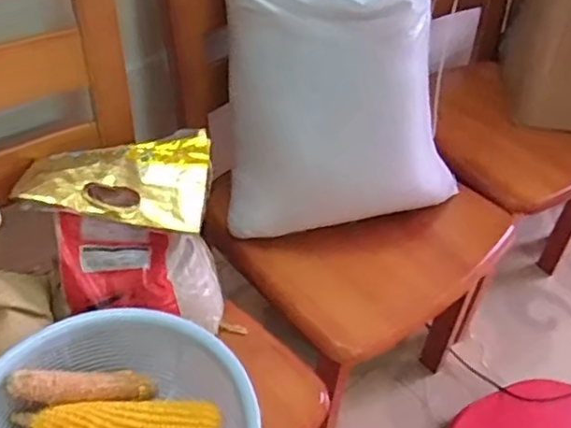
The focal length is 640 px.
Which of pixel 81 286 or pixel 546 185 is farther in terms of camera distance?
pixel 546 185

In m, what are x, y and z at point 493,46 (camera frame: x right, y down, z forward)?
(0.470, -0.380, 1.416)

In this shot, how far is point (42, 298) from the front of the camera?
76.1 cm

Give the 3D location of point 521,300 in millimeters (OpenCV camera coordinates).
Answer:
(515, 186, 1402)

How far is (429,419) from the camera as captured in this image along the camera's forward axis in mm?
1228

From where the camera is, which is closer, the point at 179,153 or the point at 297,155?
the point at 179,153

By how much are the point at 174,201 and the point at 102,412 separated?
0.24 metres

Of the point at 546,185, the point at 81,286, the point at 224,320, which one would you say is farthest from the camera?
the point at 546,185

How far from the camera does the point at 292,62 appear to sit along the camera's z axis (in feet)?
2.66

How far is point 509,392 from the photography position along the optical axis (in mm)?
1221

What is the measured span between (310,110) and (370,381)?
2.202 feet

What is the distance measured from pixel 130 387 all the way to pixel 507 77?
953 mm

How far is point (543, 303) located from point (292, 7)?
97.7cm

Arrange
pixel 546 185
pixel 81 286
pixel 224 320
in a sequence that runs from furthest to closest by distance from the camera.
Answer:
pixel 546 185
pixel 224 320
pixel 81 286

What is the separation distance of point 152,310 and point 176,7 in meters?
0.41

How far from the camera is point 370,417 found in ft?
4.03

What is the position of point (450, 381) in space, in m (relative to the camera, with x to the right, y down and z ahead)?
(0.324, 0.326, 1.266)

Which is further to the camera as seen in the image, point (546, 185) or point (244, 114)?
point (546, 185)

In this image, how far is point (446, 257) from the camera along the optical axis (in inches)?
37.86

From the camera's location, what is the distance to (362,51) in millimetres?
787

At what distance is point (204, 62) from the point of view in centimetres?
90.0

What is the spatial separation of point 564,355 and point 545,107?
0.52 m

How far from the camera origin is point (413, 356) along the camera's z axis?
1313 mm
